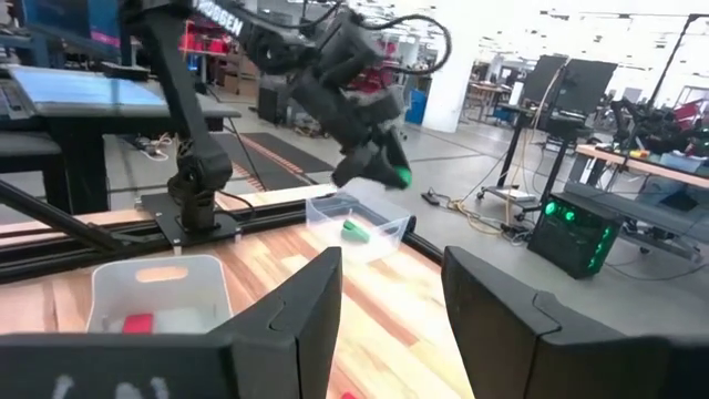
i need the depth for the translucent tray at (x=387, y=246)
Roughly 708 mm.
What's the distance to point (x=600, y=255) from the camera position?
Roughly 2479 mm.
Please tell me the depth of point (x=563, y=196) as seen from the camera.
Roughly 2676 mm.
